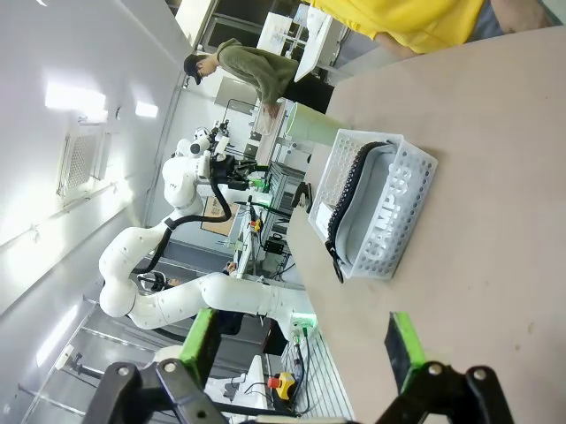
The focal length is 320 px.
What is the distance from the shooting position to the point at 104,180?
3.06m

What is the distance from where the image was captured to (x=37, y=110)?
1604 millimetres

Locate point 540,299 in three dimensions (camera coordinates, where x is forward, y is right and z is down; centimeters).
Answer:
(20.9, 22.5, 7.1)

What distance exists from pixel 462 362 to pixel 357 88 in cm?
73.9

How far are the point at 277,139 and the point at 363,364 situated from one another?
1.90 metres

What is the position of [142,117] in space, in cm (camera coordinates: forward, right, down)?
(363.9, -177.6, -127.9)

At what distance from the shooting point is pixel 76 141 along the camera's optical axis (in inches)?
88.90

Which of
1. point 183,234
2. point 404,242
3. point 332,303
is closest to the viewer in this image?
point 404,242

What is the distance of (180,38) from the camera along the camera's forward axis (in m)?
3.90

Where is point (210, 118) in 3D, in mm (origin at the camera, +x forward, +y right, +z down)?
(4683, -1132, -1532)

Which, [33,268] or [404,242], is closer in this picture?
[404,242]

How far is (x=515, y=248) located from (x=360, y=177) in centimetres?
24.4

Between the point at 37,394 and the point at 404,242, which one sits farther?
the point at 37,394

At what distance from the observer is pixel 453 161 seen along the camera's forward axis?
0.38 meters

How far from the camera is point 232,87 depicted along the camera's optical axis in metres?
4.52

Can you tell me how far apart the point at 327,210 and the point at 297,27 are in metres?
4.07

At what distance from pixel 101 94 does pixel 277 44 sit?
2.30 m

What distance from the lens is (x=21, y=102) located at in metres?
1.41

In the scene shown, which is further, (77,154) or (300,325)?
(77,154)

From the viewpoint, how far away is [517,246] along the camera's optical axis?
0.25 meters

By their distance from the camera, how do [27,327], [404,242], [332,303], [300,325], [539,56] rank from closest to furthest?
[539,56] → [404,242] → [332,303] → [300,325] → [27,327]

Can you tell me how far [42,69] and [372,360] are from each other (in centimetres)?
234.1

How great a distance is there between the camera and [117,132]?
303.5cm
